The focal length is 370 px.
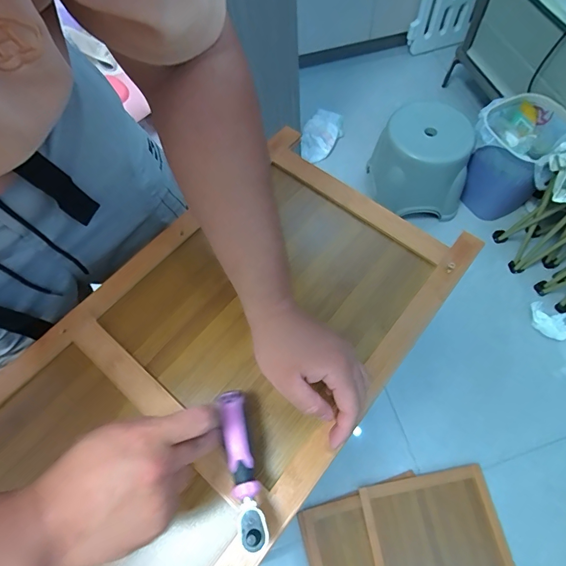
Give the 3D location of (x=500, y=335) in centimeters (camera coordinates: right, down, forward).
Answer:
(66.7, 16.0, 111.0)

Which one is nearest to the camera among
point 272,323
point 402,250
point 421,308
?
point 272,323

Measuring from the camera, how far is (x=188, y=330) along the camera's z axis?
0.424 metres

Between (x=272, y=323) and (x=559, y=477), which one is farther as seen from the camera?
(x=559, y=477)

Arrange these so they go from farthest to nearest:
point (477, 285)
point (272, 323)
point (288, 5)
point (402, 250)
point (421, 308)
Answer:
1. point (477, 285)
2. point (288, 5)
3. point (402, 250)
4. point (421, 308)
5. point (272, 323)

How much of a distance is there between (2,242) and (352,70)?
1509 millimetres

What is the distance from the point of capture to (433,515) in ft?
2.788

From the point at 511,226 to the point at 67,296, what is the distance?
1.212m

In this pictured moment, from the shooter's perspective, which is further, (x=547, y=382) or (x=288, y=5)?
(x=547, y=382)

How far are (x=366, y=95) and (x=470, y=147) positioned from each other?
616mm

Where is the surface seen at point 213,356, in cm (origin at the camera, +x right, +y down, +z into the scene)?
(-7.4, 7.9, 40.8)

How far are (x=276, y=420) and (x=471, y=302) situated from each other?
1022 millimetres

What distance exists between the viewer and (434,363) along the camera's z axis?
1.100 meters

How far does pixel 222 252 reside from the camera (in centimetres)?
33.2

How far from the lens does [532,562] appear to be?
82.0 centimetres

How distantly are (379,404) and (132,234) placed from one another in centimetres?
78.2

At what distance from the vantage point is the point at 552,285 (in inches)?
42.23

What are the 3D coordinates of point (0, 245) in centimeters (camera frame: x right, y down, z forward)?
(-30.7, -4.1, 42.0)

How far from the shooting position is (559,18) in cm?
91.2

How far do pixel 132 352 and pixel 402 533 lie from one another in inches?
31.20

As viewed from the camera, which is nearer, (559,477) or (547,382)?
(559,477)

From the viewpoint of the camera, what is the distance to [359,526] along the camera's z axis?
2.867 ft

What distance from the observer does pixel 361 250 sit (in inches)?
18.06
